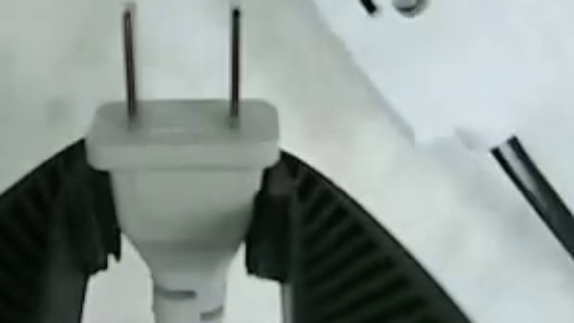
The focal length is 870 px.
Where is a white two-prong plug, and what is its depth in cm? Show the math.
Position in the image: (183, 150)
Edge pixels: (87, 155), (252, 205)
Size in the image = √((252 - 87)² + (205 - 155)²) = 172 px
Actual size ≈ 2.5 cm
Depth = focal length × actual size / size in the image = 870 × 2.5 / 172 = 12.6 cm
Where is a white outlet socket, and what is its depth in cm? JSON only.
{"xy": [450, 18], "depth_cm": 16.2}
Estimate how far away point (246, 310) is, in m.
0.178
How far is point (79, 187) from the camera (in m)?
0.121
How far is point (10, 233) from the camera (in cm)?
11.2
